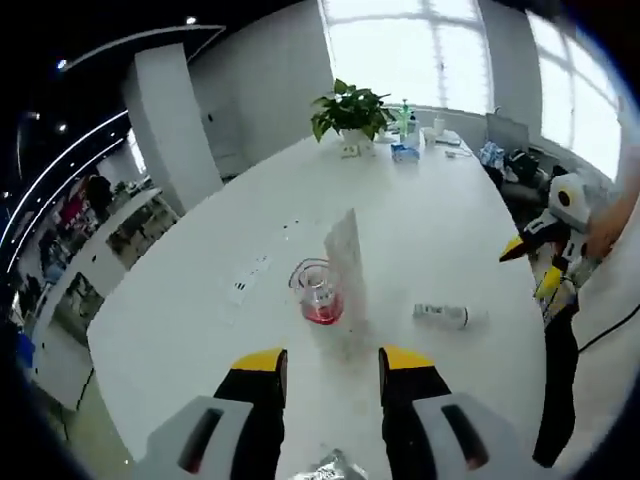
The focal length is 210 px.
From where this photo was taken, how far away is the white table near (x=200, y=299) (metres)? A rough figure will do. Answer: 0.39 metres
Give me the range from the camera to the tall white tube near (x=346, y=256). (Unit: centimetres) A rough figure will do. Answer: 20 centimetres
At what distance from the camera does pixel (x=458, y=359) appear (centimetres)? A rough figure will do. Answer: 23 centimetres
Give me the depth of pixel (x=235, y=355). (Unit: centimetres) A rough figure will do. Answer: 29 centimetres
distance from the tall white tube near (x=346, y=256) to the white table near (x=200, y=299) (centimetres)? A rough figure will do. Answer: 36 centimetres
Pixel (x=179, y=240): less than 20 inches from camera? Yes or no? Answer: no
